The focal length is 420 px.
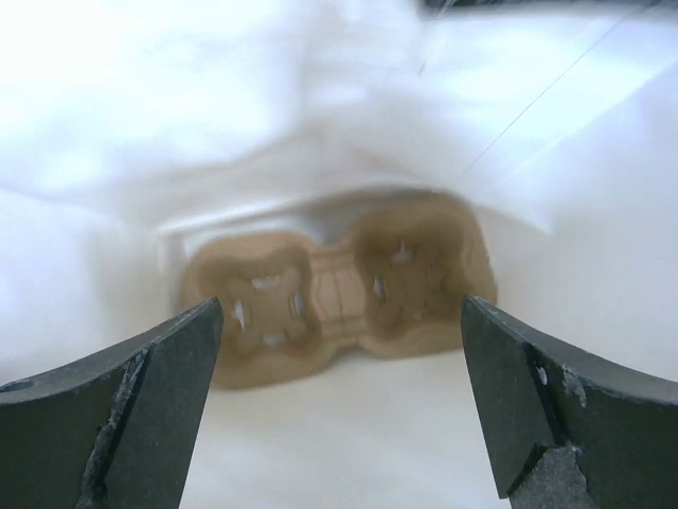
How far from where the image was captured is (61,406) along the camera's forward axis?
0.066 metres

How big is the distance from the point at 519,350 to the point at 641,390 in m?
0.030

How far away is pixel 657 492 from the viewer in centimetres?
6.0

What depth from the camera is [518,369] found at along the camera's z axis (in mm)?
101

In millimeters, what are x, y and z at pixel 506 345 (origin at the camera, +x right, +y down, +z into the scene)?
(42, 23, 108)

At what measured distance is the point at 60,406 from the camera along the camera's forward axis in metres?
0.066

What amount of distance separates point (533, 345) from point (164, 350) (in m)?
0.090

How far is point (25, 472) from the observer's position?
0.197 feet

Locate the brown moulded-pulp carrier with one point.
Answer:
(403, 266)

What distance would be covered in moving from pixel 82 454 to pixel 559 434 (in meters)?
0.089

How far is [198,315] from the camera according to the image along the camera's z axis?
0.415 ft

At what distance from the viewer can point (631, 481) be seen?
0.064m

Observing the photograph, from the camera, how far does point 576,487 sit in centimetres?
7.6

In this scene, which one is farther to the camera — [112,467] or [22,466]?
[112,467]

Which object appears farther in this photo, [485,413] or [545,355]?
[485,413]

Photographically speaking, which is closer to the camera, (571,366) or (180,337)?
(571,366)

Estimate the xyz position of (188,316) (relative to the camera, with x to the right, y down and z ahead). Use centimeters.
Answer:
(-4.7, 1.8, 12.3)
